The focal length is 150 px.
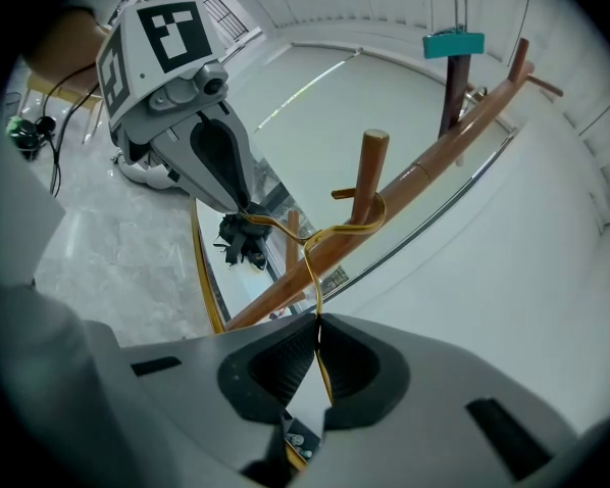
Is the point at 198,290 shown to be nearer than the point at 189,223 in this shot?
Yes

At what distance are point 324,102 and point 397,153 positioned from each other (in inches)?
34.61

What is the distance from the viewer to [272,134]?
53.47 inches

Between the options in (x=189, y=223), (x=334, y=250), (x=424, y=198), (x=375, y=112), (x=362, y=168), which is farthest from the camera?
(x=189, y=223)

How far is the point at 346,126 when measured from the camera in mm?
980

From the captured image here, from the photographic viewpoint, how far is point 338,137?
3.306ft

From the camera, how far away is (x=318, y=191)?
3.464 feet

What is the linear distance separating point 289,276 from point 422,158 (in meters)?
0.213

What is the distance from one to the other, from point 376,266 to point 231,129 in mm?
916

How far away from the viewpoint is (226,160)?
0.468 ft

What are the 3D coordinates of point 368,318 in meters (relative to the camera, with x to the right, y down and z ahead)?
(0.289, 0.344, 0.640)

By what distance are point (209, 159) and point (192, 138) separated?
0.035 m

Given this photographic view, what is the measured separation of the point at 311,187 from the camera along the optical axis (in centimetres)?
108.7

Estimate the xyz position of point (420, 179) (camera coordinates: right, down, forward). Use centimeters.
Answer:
(12.1, -6.8, 12.9)

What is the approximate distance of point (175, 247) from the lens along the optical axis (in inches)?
43.94

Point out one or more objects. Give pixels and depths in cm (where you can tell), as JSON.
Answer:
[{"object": "wooden peg", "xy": [371, 173], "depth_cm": 10.1}, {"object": "teal clip", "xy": [453, 45]}, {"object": "hook", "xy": [349, 228]}, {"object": "hanger", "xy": [311, 280]}]

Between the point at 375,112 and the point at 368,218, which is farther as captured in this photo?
the point at 375,112

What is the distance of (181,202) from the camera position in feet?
4.551
